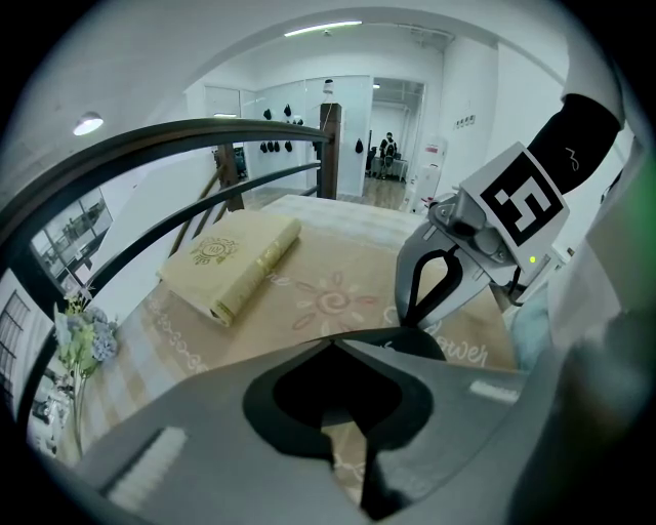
Operator: What's the distance from my viewpoint to the spot at pixel x=203, y=168?
(a) 133.7 cm (b) 203.8 cm (c) 57.5 cm (d) 87.7 cm
Robot: a
Operator: More than 10 cm between the camera and the spot at pixel x=357, y=267?
(a) No (b) Yes
Robot: b
Operator: What's the camera's distance to the spot at pixel x=333, y=186?
(a) 131.3 cm (b) 188.9 cm
Robot: a
Operator: Ranking the spot at pixel x=195, y=330 and the spot at pixel x=251, y=196 by distance from the camera, which comes out farther?
(a) the spot at pixel x=251, y=196 (b) the spot at pixel x=195, y=330
Robot: a
